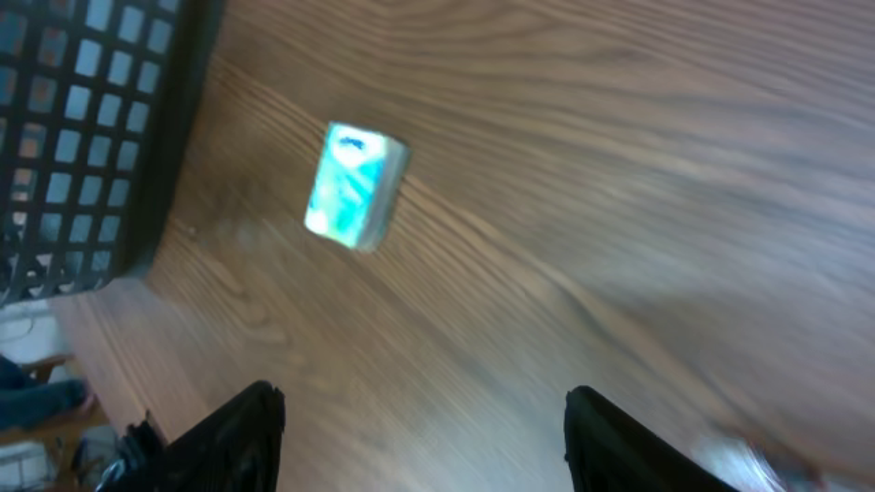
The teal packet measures 6 cm across.
